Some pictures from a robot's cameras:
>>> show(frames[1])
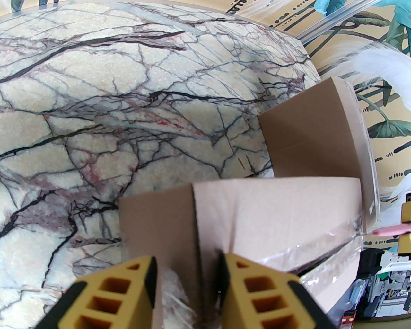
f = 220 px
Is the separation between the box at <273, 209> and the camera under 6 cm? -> no
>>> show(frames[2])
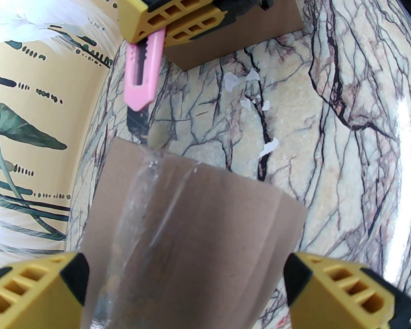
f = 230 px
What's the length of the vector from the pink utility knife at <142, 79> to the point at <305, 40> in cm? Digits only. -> 26.8
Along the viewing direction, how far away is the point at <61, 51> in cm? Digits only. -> 43.8
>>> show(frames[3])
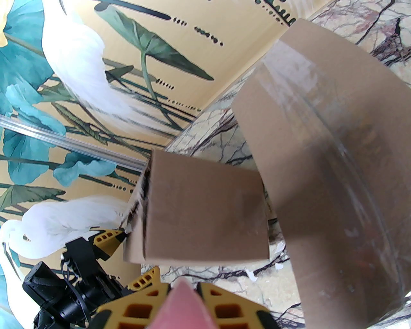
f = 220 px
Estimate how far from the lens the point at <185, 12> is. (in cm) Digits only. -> 37.4
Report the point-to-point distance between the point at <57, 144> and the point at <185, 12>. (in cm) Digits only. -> 69.0
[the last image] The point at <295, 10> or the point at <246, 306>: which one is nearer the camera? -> point at <246, 306>
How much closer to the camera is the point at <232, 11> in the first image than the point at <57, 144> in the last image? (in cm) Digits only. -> 31.0
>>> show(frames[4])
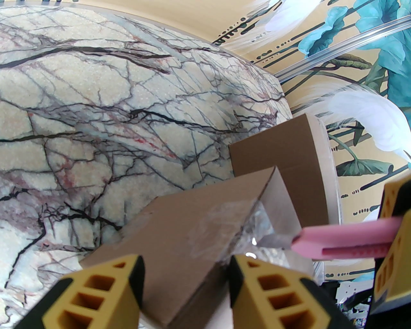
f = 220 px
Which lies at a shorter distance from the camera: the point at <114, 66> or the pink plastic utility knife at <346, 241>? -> pink plastic utility knife at <346, 241>
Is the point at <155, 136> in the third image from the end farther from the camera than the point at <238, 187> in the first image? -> yes
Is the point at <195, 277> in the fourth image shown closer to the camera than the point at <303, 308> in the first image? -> no
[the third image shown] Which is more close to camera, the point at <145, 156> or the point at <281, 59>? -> point at <281, 59>
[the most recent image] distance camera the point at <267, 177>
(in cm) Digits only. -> 14.2
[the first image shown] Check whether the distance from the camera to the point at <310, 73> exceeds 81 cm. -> no
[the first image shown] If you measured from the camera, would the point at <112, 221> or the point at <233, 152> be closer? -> point at <112, 221>
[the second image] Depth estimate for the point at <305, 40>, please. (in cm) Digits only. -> 27.5
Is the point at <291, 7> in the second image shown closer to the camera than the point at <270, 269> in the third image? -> yes
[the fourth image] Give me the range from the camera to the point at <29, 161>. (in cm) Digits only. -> 17.5
